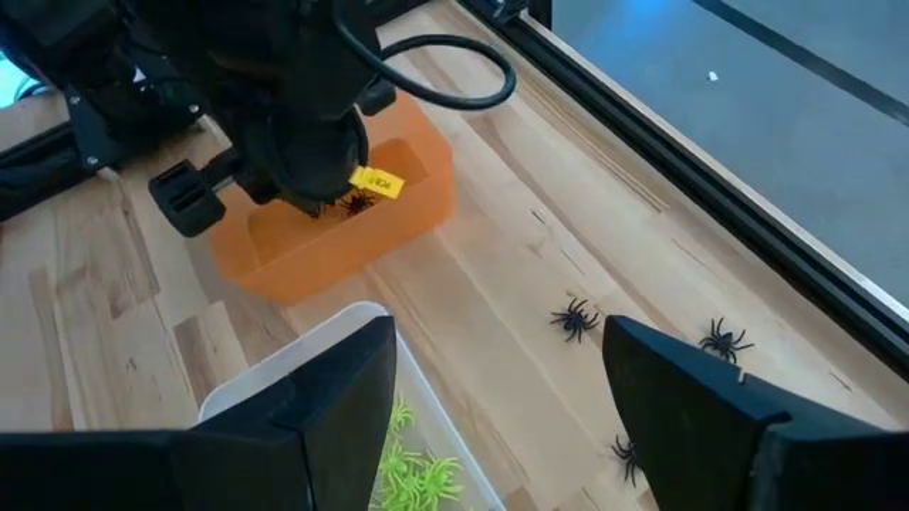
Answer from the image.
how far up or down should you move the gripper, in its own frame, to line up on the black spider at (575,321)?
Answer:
down by 10.7 centimeters
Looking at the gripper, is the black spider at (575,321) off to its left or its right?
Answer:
right
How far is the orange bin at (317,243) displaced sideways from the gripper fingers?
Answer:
left by 11.4 centimeters
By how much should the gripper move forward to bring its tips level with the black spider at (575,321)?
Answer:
~20.2 centimeters
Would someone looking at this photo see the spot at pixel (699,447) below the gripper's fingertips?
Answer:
yes
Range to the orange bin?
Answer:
~32.5 centimeters
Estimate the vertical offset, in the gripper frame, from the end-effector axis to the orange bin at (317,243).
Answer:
down by 5.0 centimeters
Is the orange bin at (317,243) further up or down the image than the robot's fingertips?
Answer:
up
